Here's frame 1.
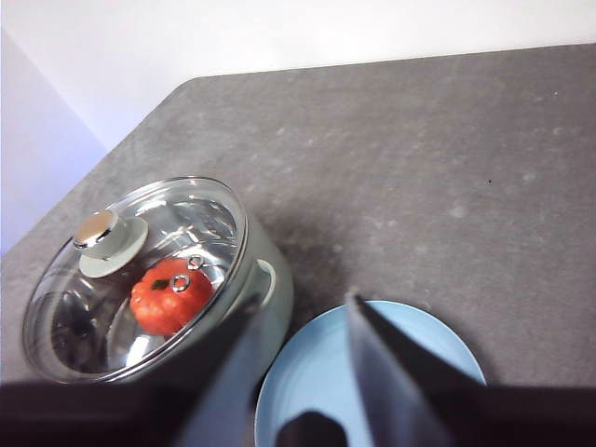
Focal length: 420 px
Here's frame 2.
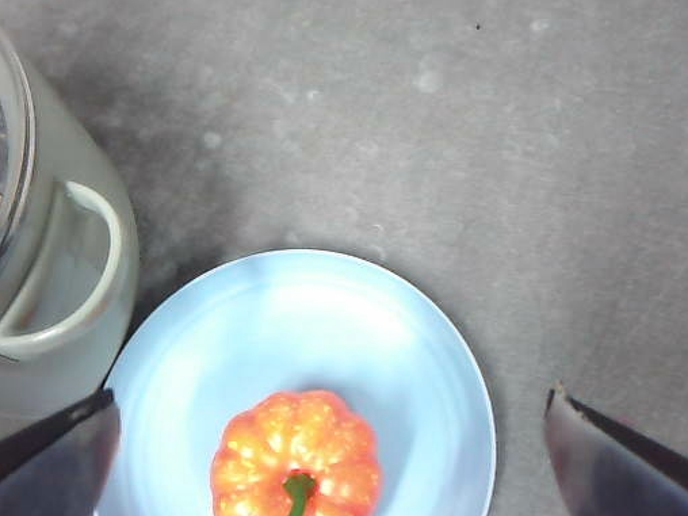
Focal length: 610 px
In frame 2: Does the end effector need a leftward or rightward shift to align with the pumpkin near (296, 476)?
Left
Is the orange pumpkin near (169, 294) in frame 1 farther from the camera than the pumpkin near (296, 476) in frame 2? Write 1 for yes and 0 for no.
1
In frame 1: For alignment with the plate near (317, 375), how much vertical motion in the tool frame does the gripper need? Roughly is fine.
Down by 9 inches
